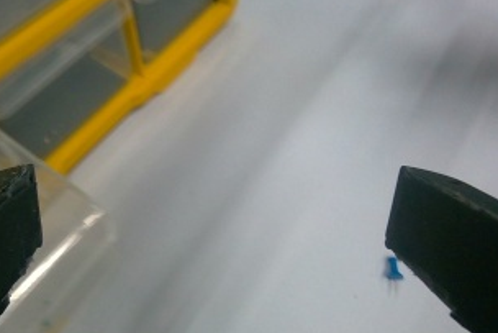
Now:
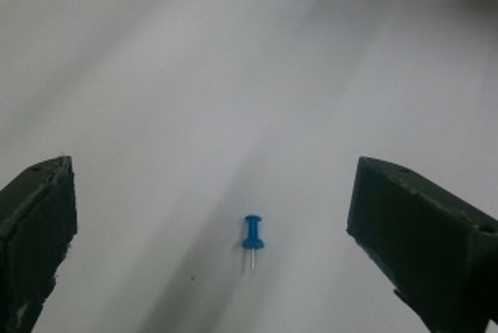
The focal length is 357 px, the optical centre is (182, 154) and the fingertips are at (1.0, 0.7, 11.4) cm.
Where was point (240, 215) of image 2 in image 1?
[382, 256]
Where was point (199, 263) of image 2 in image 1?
[358, 287]
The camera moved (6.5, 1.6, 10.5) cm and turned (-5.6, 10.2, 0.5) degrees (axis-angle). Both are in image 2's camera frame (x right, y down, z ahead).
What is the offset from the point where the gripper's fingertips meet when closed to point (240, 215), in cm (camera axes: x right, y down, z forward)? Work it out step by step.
Same point in image 1: (382, 256)
Lens distortion: small
Corrected for the turn = (382, 256) rotated by (5.6, -10.2, -0.5) degrees = (303, 212)
Parallax in x = 303 - 240 = 63 px
Pixels from centre = 303 - 182 = 121 px
Depth = (focal length · move right - pixels from centre · move ahead) / parallax = (357 · 6.5 - 121 · 10.5) / 63 = (2320.5 - 1270.5) / 63 = 1050 / 63 = 16.7 cm
Right of the camera = (x - centre x) · depth / focal length = (240 - 182) · 16.7 / 357 = 2.7 cm
Down from the camera = (y - centre y) · depth / focal length = (215 - 154) · 16.7 / 357 = 2.9 cm
Offset = (right, down, depth) - fingertips = (2.7, 2.9, 16.7) - (1.0, 0.7, 11.4) = (1.7, 2.2, 5.3) cm
Would the fingertips close on that exact spot? no
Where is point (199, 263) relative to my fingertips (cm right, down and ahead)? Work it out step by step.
Same point in image 1: (358, 287)
Lens distortion: small
Corrected for the turn = (358, 287) rotated by (5.6, -10.2, -0.5) degrees = (282, 240)
Parallax in x = 282 - 199 = 83 px
Pixels from centre = 282 - 182 = 100 px
Depth = (focal length · move right - pixels from centre · move ahead) / parallax = (357 · 6.5 - 100 · 10.5) / 83 = (2320.5 - 1050) / 83 = 1270.5 / 83 = 15.3 cm
Right of the camera = (x - centre x) · depth / focal length = (199 - 182) · 15.3 / 357 = 0.7 cm
Down from the camera = (y - centre y) · depth / focal length = (263 - 154) · 15.3 / 357 = 4.7 cm
Offset = (right, down, depth) - fingertips = (0.7, 4.7, 15.3) - (1.0, 0.7, 11.4) = (-0.3, 4.0, 3.9) cm
Would the fingertips close on that exact spot? no
